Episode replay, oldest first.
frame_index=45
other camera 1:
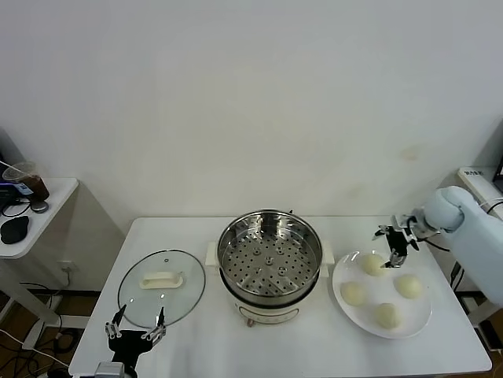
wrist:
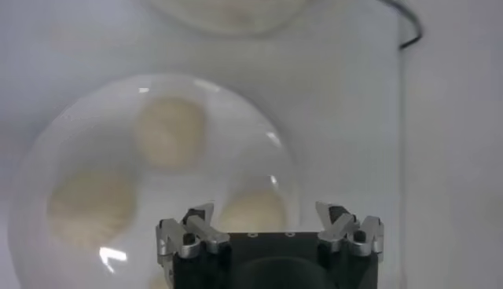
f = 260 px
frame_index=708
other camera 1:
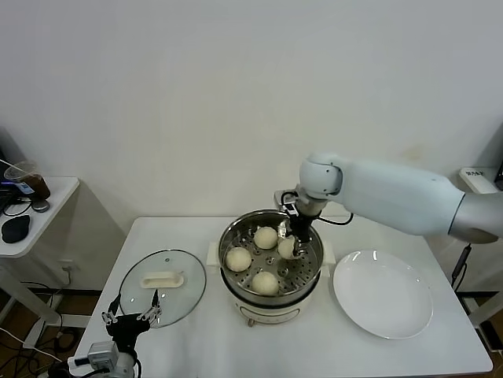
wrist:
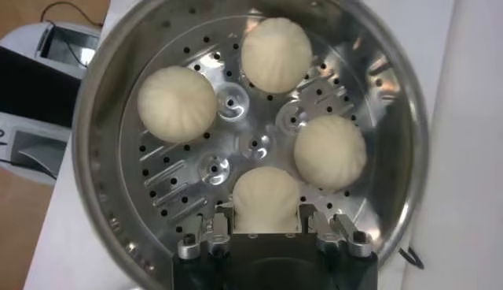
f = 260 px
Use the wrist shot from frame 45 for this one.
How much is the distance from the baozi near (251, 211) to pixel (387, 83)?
306 millimetres
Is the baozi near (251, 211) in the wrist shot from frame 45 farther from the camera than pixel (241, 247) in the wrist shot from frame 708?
Yes
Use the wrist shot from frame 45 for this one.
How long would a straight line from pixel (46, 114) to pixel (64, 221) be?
120 millimetres
